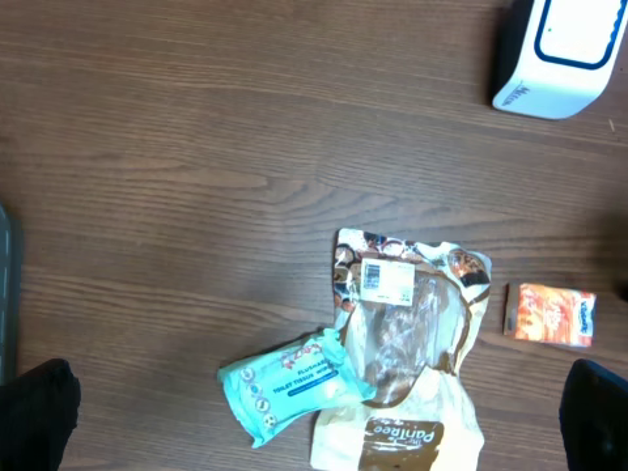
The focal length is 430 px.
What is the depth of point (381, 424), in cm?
37.9
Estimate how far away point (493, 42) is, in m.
0.456
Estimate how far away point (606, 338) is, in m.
0.431
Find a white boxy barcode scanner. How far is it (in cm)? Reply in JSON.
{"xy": [561, 34], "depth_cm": 38.1}
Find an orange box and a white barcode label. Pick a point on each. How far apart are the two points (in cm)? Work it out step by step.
Orange box: at (550, 318), depth ≈ 40.2 cm
White barcode label: at (387, 287), depth ≈ 39.6 cm
Offset in the image plane ≈ 16.0 cm
Depth offset = 40.2 - 39.6 = 0.6 cm
Distance = sqrt(offset in the image plane^2 + depth offset^2) = sqrt(16.0^2 + 0.6^2) = 16.0 cm
